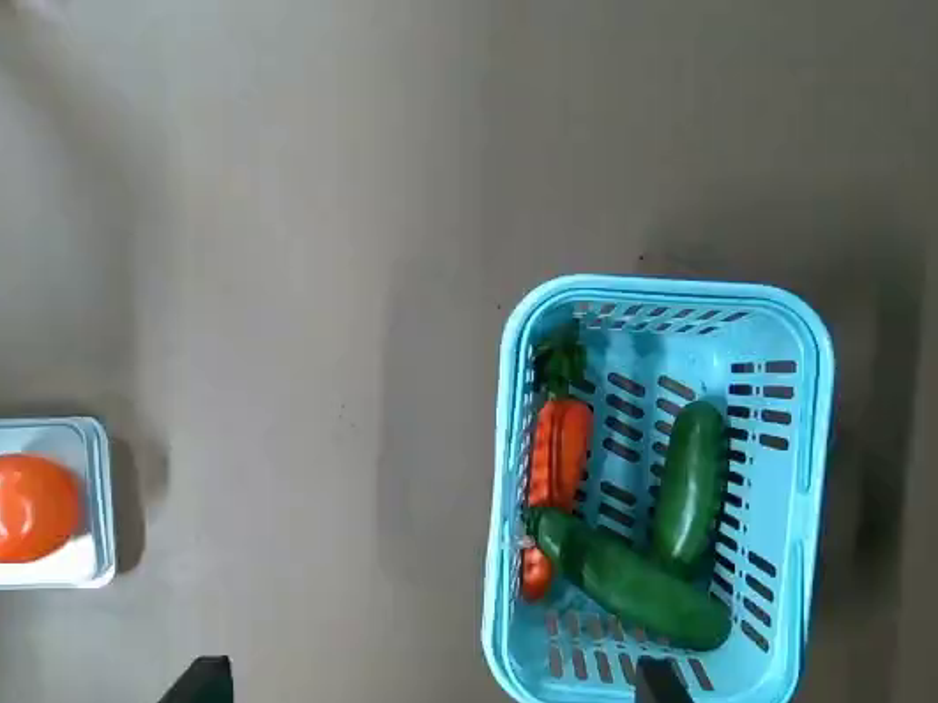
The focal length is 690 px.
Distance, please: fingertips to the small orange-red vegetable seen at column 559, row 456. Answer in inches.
15.1 inches.
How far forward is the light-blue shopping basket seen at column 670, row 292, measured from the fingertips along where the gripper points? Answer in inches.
10.7 inches.
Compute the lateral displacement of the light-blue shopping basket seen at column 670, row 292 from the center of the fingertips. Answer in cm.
12.5 centimetres to the right.
